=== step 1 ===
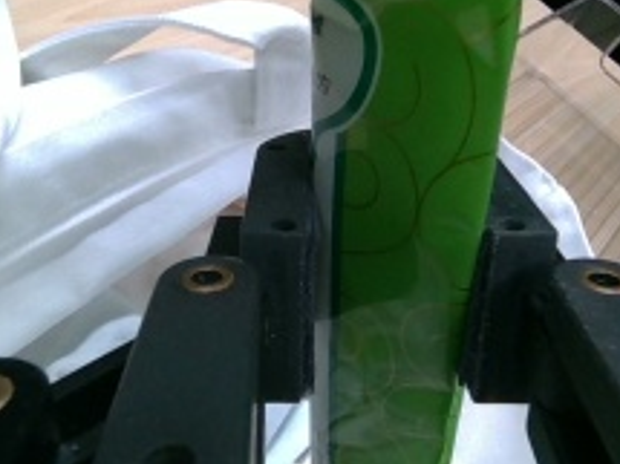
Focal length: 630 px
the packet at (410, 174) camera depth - 7.8 centimeters
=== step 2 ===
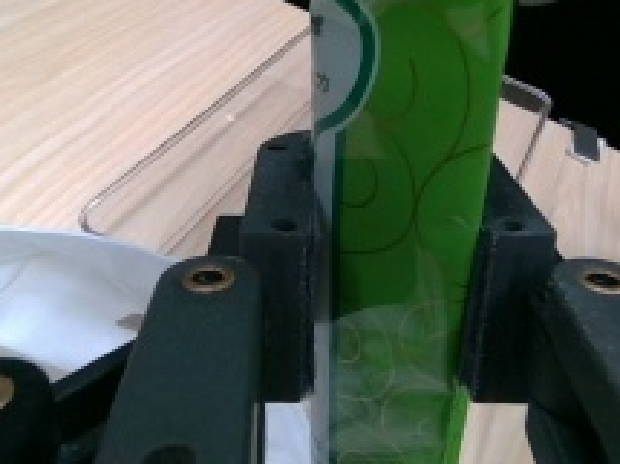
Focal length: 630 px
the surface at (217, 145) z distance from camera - 41.4 centimeters
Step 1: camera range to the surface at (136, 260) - 21.7 centimeters
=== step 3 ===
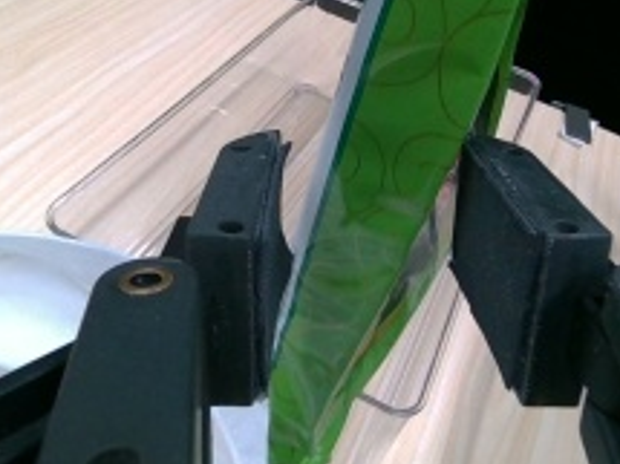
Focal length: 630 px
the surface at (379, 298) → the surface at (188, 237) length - 4.9 centimeters
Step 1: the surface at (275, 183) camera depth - 9.6 centimeters
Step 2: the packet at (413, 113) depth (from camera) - 7.4 centimeters
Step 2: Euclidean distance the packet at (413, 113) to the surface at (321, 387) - 4.6 centimeters
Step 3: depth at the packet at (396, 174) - 10.3 centimeters
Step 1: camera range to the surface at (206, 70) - 21.9 centimeters
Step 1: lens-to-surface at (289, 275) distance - 8.4 centimeters
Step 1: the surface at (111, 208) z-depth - 20.7 centimeters
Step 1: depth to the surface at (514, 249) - 8.3 centimeters
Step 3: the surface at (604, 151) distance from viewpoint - 47.4 centimeters
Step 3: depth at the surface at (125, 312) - 6.9 centimeters
